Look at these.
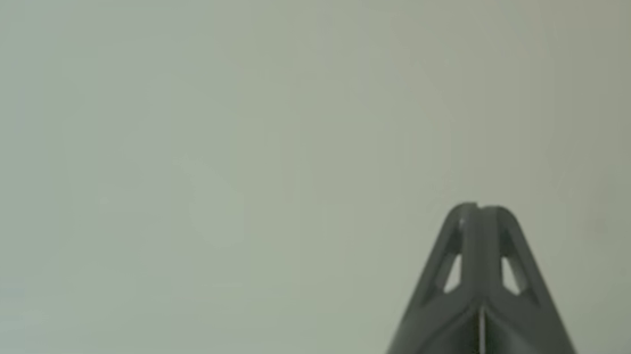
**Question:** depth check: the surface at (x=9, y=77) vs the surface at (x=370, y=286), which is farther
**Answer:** surface at (x=370, y=286)

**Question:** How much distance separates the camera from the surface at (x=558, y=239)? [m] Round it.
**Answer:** 0.74

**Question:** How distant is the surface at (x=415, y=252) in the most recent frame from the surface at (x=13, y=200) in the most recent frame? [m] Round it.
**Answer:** 0.51

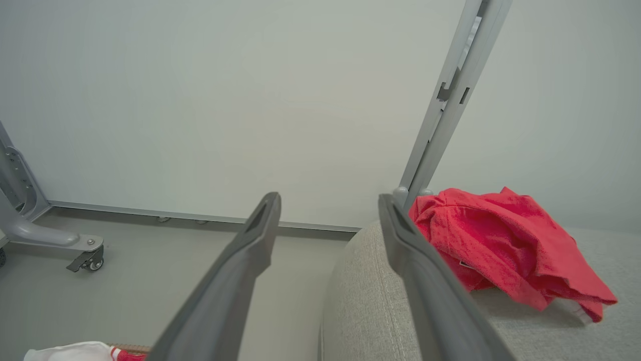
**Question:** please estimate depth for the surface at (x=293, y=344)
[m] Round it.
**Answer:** 0.52

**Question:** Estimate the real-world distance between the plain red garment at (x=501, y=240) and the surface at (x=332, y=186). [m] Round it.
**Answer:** 0.45

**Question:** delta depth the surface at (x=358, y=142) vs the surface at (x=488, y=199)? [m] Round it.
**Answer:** 0.33

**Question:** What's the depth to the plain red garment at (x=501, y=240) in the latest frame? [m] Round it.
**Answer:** 0.22

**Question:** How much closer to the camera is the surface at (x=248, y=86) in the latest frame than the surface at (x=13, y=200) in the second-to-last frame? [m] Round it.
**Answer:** 0.29

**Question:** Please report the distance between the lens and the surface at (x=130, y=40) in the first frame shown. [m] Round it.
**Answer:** 0.66

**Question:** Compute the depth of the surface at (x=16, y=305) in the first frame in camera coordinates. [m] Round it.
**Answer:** 0.90

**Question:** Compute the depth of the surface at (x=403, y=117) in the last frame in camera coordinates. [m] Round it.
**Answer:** 0.56

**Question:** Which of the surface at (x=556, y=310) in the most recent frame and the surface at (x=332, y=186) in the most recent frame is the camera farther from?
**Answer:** surface at (x=332, y=186) in the most recent frame

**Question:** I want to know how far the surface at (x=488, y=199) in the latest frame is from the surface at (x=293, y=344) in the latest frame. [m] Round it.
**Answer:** 0.48

